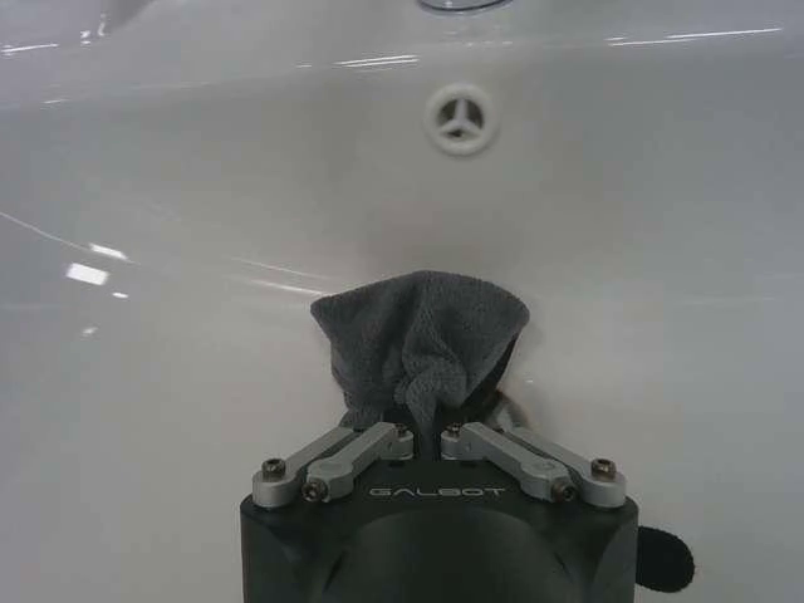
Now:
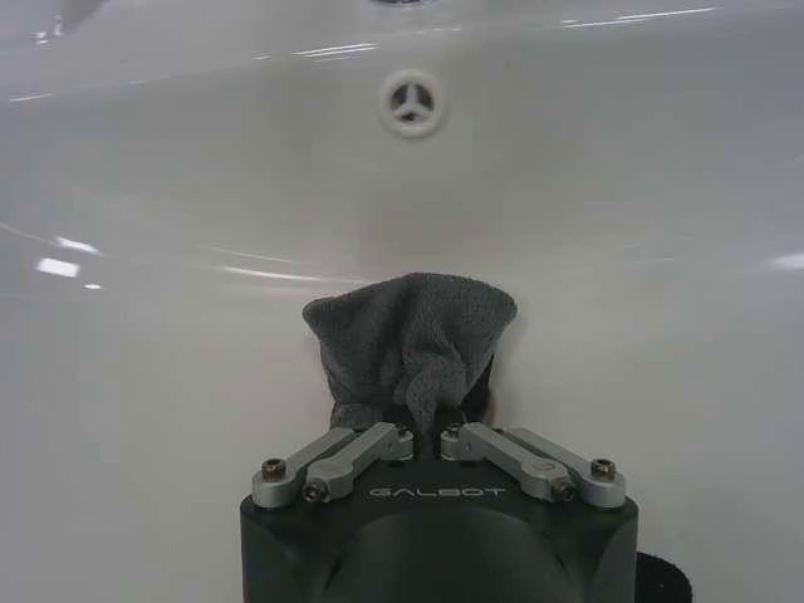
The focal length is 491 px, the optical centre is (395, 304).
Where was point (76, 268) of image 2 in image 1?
[105, 275]
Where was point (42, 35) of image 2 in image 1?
[85, 35]
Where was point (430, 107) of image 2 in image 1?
[479, 124]
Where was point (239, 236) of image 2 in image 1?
[270, 248]
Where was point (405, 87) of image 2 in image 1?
[454, 102]
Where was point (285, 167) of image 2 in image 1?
[322, 180]
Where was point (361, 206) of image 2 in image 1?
[398, 224]
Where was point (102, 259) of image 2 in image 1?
[129, 266]
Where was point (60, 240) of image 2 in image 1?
[91, 246]
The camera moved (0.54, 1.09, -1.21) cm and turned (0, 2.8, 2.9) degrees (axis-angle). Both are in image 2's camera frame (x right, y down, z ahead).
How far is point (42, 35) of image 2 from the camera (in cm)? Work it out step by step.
Match in image 1: (85, 35)
Lens distortion: small
Without the rotation = (85, 35) rotated by (0, -2.8, -2.9) degrees = (36, 43)
Disparity in y = 43 − 35 = 8 px, too small to triangulate
Estimated depth ≈ 24.5 cm
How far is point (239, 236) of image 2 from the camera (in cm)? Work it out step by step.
Match in image 1: (270, 248)
Lens distortion: small
Without the rotation = (270, 248) rotated by (0, -2.8, -2.9) degrees = (241, 254)
Disparity in y = 254 − 236 = 18 px
Pixels from centre = 254 − 304 = -50 px
Depth = (focal length × move down − pixels from centre × move ahead) / disparity = (491 × 1.09 − (-50) × (-1.21)) / 18 = (535.19 − 60.5) / 18 = 474.69 / 18 = 26.4 cm
